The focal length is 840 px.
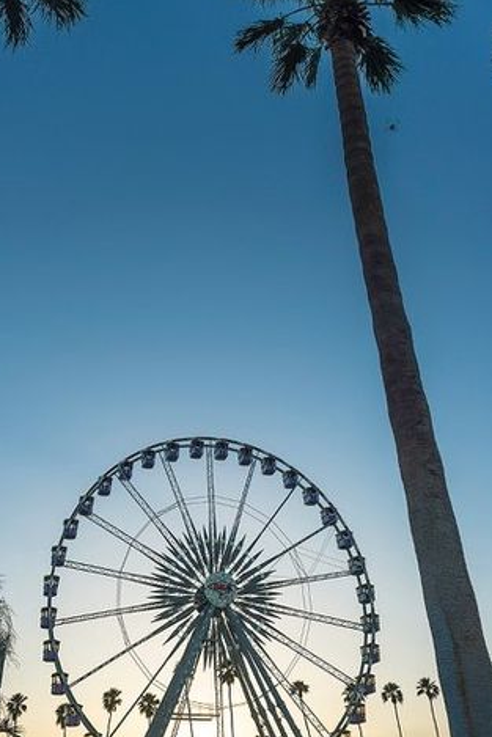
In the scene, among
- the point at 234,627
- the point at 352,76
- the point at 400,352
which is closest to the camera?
the point at 400,352

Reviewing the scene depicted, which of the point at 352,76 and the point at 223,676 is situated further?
the point at 223,676

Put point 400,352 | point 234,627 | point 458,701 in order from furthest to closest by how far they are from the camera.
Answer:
point 234,627, point 400,352, point 458,701

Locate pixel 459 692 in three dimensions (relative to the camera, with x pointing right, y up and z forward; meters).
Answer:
(1.97, -2.98, 8.20)

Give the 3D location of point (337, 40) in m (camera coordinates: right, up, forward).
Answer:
(1.58, 5.67, 14.13)

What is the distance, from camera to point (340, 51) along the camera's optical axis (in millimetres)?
13854

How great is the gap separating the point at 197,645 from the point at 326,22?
1135 inches

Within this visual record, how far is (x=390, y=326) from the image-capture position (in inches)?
406

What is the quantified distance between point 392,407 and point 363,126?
487 cm

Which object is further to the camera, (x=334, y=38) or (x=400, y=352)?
(x=334, y=38)

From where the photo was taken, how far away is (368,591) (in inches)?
1563

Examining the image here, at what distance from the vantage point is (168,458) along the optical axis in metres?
40.7

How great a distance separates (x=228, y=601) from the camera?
3742 cm

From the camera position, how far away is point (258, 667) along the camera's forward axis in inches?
1444

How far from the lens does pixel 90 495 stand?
3892cm

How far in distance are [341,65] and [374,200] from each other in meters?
3.25

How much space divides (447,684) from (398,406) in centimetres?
287

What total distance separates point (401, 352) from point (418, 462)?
143cm

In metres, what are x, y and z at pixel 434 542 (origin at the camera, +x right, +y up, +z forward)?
(1.92, -1.76, 8.89)

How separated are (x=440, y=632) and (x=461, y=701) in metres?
0.61

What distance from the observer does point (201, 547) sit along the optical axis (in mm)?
38295

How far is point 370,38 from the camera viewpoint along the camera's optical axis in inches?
585

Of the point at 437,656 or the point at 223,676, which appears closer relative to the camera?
the point at 437,656
